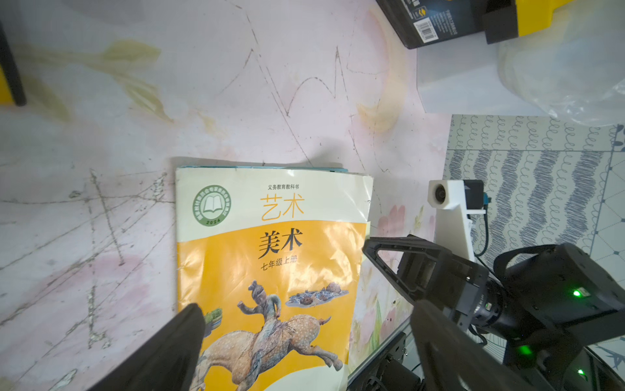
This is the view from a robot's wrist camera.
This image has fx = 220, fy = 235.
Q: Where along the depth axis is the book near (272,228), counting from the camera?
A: 197 mm
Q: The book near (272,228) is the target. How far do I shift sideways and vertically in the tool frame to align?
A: 34 mm left, 29 mm down
